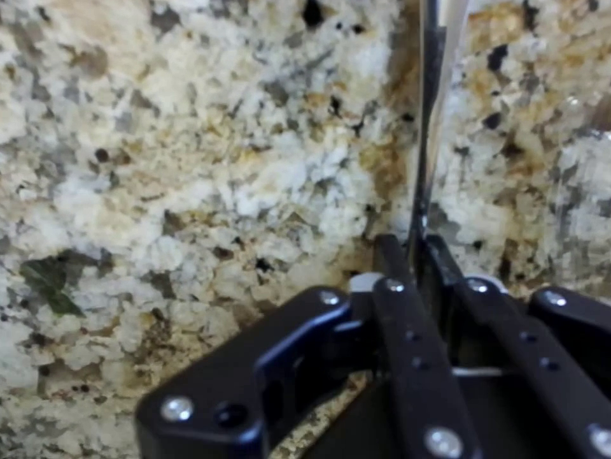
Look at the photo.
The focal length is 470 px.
Input: What is the Euclidean distance between the spot at (486, 280) and the spot at (301, 134) in cm? Round it.
Output: 7 centimetres
Input: Can you tell how far the spot at (486, 280) is from the camera in cm? Round it.
Output: 13 centimetres
Input: The spot at (176, 165) is how far from the spot at (521, 155) in cm? Round it.
Output: 12 centimetres
Input: What's the camera's distance to the spot at (82, 59) in cm? Round it.
Output: 15 centimetres
Input: So how much further back is the spot at (128, 413) than the spot at (406, 403), then in cm? Round it.
Output: 13 centimetres
